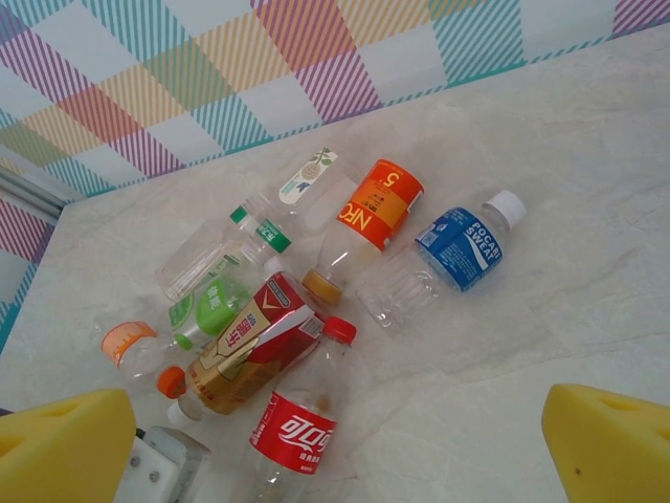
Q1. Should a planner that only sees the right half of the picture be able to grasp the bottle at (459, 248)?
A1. Yes.

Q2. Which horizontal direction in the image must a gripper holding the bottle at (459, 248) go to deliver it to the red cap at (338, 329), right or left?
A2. Left.

